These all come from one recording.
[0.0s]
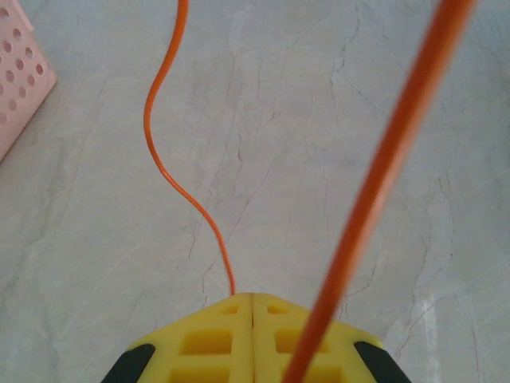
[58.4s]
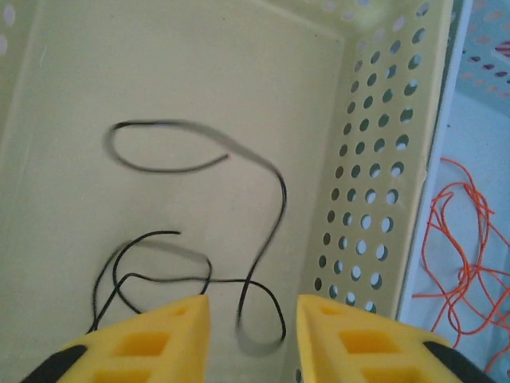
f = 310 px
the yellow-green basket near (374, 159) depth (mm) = 179
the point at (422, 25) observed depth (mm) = 166
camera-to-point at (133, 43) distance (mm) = 181
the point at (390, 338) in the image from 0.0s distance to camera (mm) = 170
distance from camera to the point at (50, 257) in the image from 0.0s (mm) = 201
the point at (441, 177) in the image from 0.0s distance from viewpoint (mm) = 222
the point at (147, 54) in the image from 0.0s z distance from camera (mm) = 310
